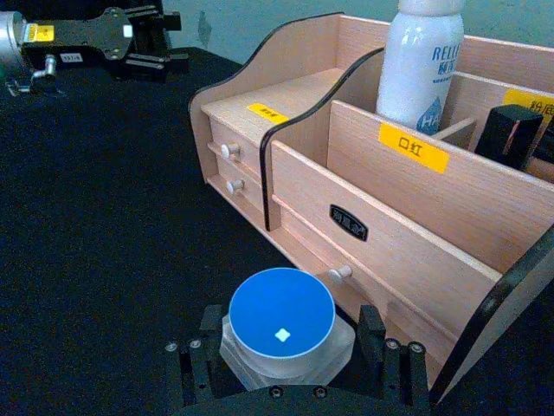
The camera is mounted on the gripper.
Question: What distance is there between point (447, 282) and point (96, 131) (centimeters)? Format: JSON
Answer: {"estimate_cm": 48.0}

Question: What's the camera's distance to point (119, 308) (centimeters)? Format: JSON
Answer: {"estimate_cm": 24.4}

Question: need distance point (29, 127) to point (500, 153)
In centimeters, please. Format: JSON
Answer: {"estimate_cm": 57.6}

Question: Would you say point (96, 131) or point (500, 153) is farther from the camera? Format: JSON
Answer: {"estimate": "point (96, 131)"}

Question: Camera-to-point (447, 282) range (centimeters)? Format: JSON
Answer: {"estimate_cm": 15.8}

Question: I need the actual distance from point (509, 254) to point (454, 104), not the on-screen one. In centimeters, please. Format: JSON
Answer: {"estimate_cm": 11.4}

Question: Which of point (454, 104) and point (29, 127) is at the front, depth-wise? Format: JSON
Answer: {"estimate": "point (454, 104)"}

